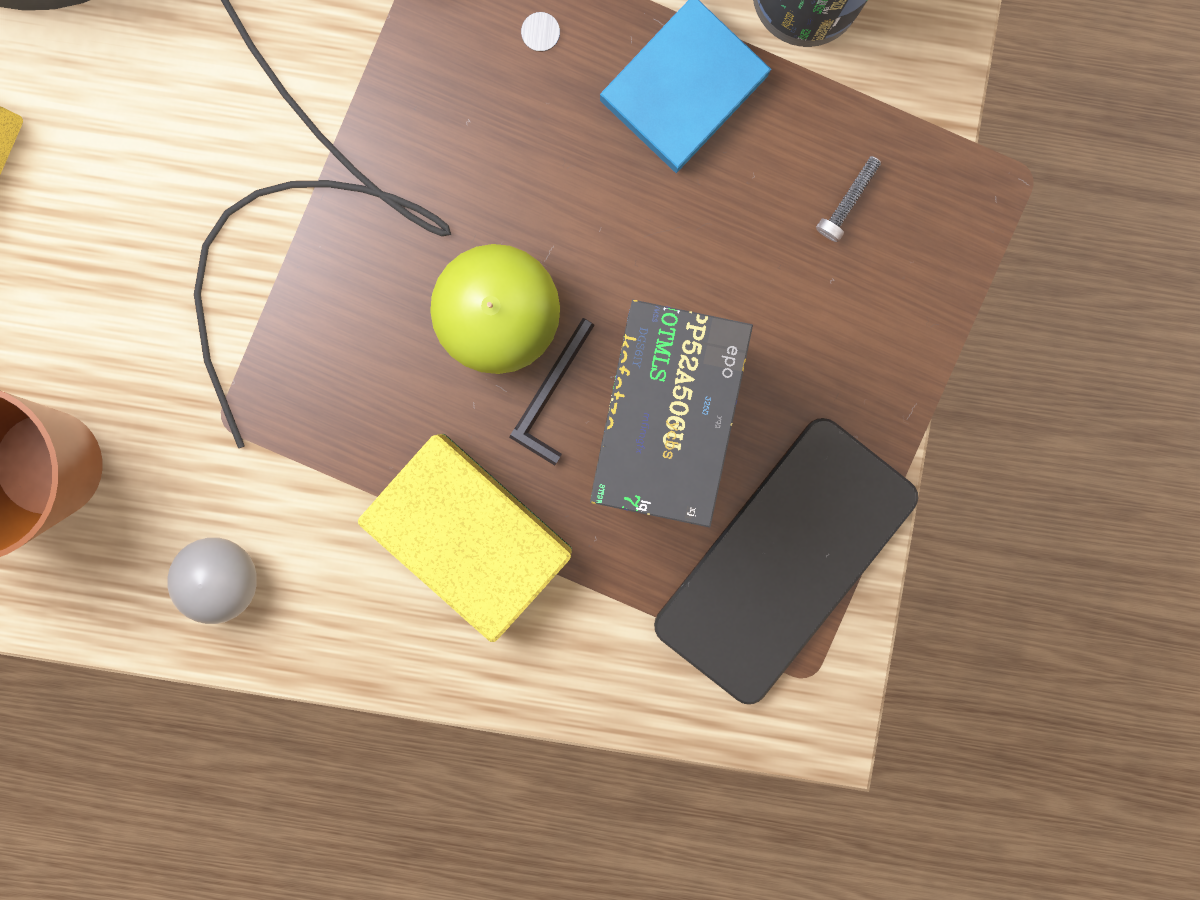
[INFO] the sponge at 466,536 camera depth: 787 mm
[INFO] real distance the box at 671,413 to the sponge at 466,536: 165 mm
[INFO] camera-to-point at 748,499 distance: 821 mm
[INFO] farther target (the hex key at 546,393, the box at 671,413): the hex key
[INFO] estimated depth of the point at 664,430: 680 mm
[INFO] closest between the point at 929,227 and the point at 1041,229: the point at 929,227
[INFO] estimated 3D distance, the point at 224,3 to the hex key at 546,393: 285 mm
